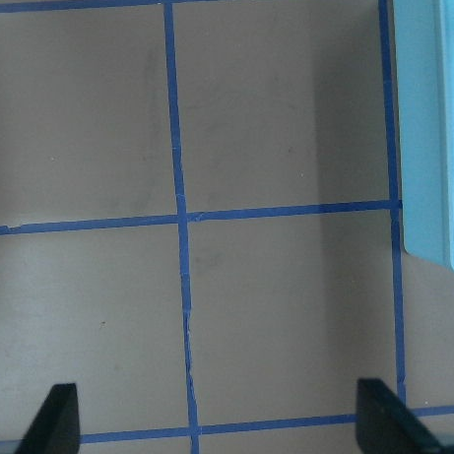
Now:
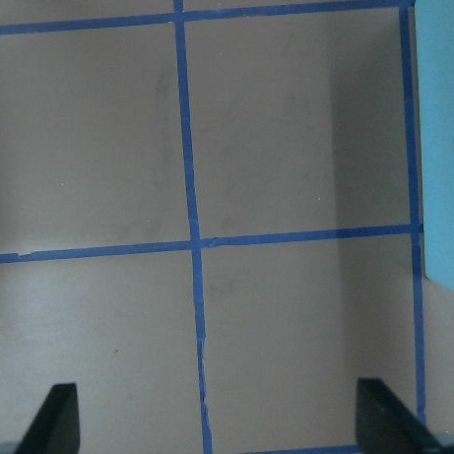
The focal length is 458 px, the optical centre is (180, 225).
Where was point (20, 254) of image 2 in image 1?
[9, 227]
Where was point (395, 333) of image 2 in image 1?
[375, 306]
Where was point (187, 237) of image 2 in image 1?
[174, 211]
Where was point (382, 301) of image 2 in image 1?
[362, 275]
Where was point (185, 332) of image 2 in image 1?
[171, 304]
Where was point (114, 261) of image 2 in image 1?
[102, 234]
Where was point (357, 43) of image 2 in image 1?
[338, 26]
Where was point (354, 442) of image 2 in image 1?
[335, 414]
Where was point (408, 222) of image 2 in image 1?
[387, 197]
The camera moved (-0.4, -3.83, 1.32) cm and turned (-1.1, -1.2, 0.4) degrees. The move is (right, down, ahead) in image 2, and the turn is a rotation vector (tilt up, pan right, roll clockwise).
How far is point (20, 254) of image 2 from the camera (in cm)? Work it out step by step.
In image 1: (9, 227)
Lens distortion: small
Without the rotation = (9, 227) rotated by (1.1, 1.2, -0.4) degrees = (20, 219)
Disparity in y = 219 - 254 = -35 px
Pixels from centre = 219 - 225 = -6 px
Depth = (focal length * move down - pixels from centre * move ahead) / disparity = (458 * (-3.83) - (-6) * 1.32) / (-35) = (-1754.14 - (-7.92)) / (-35) = -1746.22 / (-35) = 49.9 cm
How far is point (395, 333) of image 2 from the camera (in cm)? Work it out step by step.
In image 1: (375, 306)
Lens distortion: small
Without the rotation = (375, 306) rotated by (1.1, 1.2, -0.4) degrees = (386, 296)
Disparity in y = 296 - 333 = -37 px
Pixels from centre = 296 - 225 = 71 px
Depth = (focal length * move down - pixels from centre * move ahead) / disparity = (458 * (-3.83) - 71 * 1.32) / (-37) = (-1754.14 - 93.72) / (-37) = -1847.86 / (-37) = 49.9 cm
